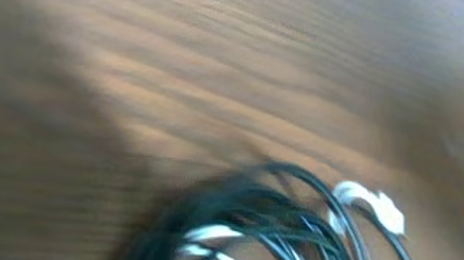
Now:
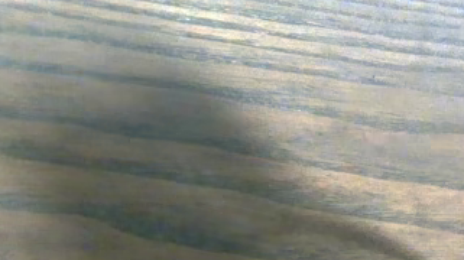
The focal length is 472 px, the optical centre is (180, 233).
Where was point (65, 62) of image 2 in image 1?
[88, 4]
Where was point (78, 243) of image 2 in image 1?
[96, 121]
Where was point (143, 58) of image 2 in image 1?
[133, 12]
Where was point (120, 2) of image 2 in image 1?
out of view
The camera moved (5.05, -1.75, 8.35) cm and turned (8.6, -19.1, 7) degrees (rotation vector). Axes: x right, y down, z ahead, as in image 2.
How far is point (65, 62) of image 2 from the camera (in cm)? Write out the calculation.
Same point in image 1: (88, 4)
Lens distortion: small
With the camera's turn undone = (88, 4) rotated by (-8.6, 19.1, -7) degrees = (226, 92)
Disparity in x = 226 − 65 = 161 px
Pixels from centre = 226 − 180 = 46 px
Depth = (focal length × move right − pixels from centre × move ahead) ÷ disparity = (472 × 5.05 − 46 × 8.35) ÷ 161 = (2383.6 − 384.1) ÷ 161 = 1999.5 ÷ 161 = 12.4 cm
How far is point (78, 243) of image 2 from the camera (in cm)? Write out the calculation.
Same point in image 1: (96, 121)
Lens distortion: small
With the camera's turn undone = (96, 121) rotated by (-8.6, 19.1, -7) degrees = (246, 196)
Disparity in x = 246 − 78 = 168 px
Pixels from centre = 246 − 180 = 66 px
Depth = (focal length × move right − pixels from centre × move ahead) ÷ disparity = (472 × 5.05 − 66 × 8.35) ÷ 168 = (2383.6 − 551.1) ÷ 168 = 1832.5 ÷ 168 = 10.9 cm
